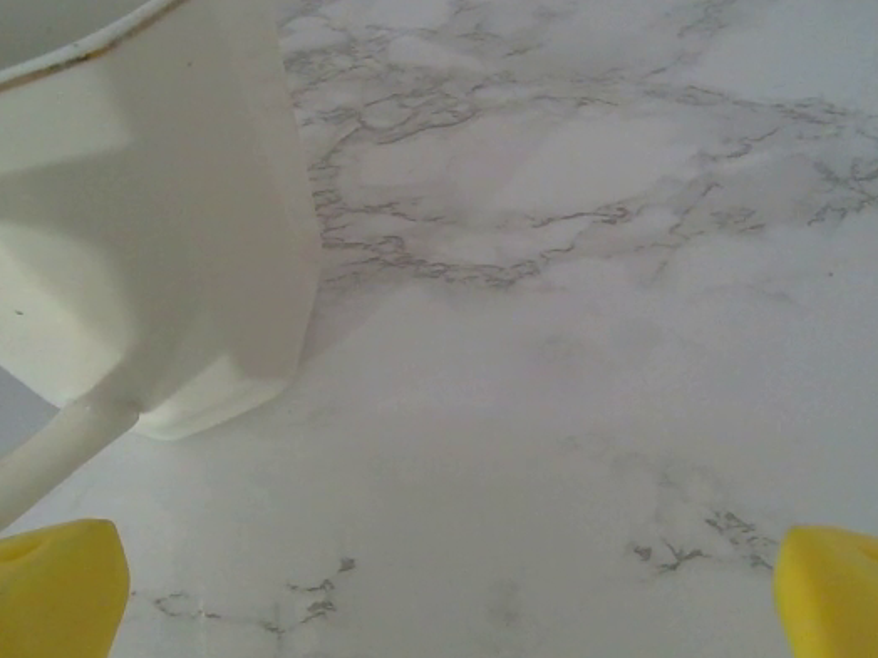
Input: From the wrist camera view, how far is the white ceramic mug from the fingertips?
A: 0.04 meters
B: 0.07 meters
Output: B
